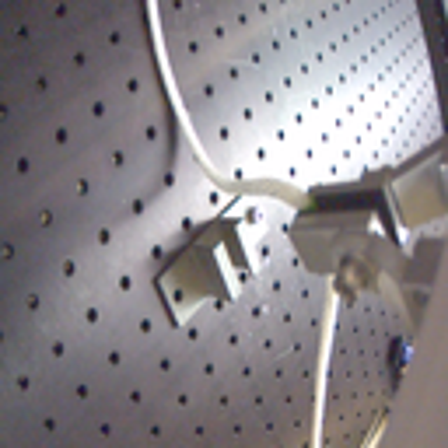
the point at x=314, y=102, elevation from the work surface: 0 millimeters
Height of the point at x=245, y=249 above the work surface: 26 millimeters
